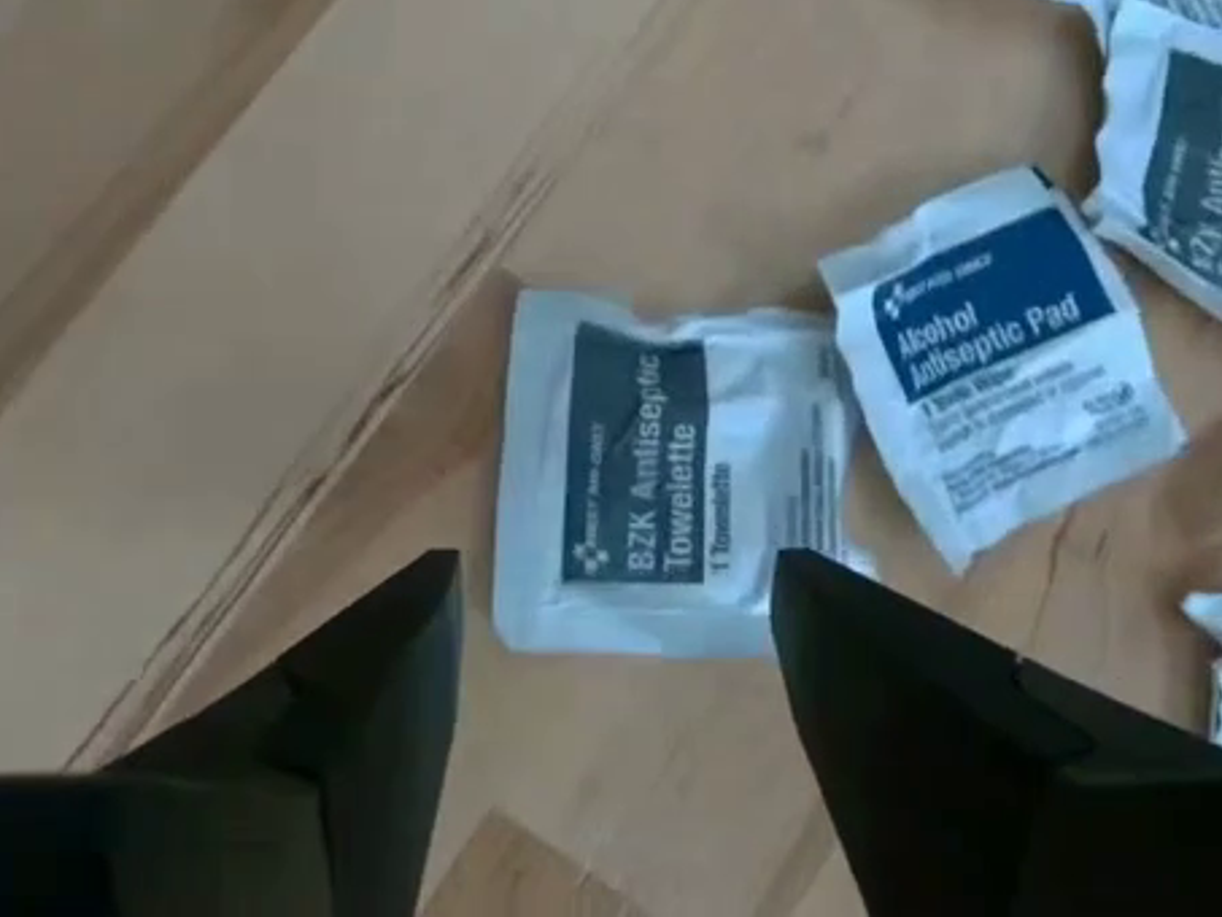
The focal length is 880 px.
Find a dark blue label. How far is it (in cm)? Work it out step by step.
Pixel: (1002, 295)
Opposite edges: (962, 247), (1010, 355)
Size in the image = sqrt((1010 - 962)^2 + (355 - 247)^2) = 118 px
Actual size ≈ 1.8 cm
Distance from the camera = focal length * actual size / size in the image = 880 * 1.8 / 118 = 13.4 cm
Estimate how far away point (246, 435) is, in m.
0.124
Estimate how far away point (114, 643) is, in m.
0.119
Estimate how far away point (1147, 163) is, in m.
0.135
